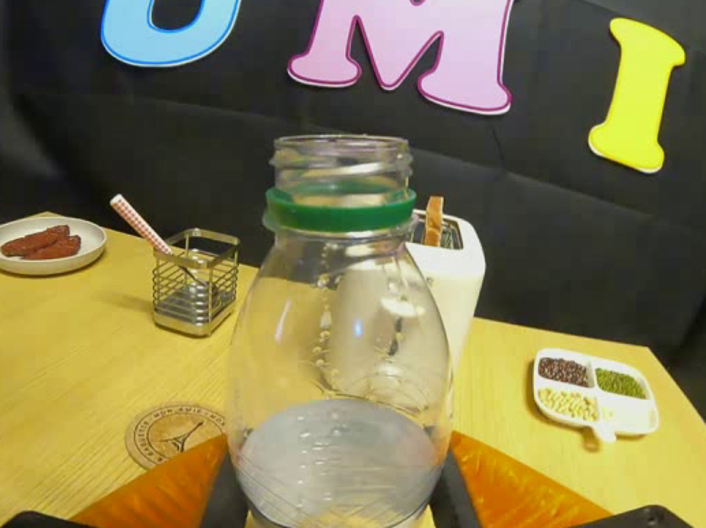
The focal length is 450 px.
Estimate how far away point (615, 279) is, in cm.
67.3
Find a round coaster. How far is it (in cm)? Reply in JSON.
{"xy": [175, 424], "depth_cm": 32.0}
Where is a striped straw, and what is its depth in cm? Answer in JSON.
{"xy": [120, 210], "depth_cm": 42.4}
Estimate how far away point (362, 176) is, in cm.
8.9
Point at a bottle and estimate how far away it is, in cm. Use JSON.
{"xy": [339, 411], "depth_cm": 9.2}
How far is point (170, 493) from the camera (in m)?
0.097
